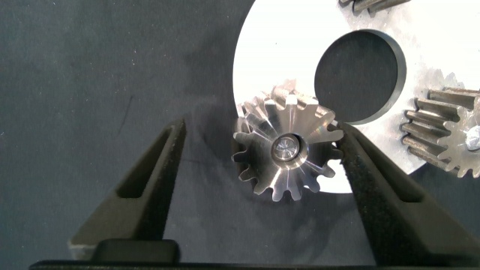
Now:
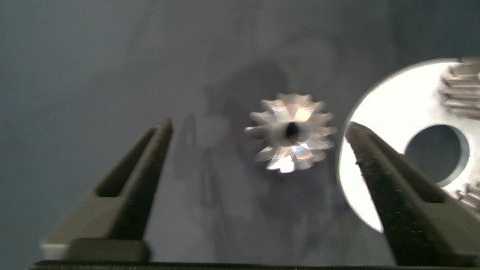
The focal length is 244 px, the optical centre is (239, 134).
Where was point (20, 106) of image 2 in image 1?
out of view
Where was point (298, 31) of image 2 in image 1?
out of view
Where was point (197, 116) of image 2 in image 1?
[26, 93]
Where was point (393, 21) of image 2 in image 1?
out of view
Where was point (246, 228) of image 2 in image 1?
hidden
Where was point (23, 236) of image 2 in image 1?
out of view
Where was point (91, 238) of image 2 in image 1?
on the gripper
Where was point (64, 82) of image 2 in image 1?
out of view
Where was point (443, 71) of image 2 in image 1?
out of view
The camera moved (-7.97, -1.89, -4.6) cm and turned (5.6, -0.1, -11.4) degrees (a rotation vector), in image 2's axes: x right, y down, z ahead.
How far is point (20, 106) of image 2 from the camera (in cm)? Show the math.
In image 1: out of view, so can't triangulate
Estimated depth ≈ 17.6 cm
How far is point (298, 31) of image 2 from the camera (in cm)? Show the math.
In image 1: out of view, so can't triangulate
Estimated depth ≈ 17.1 cm
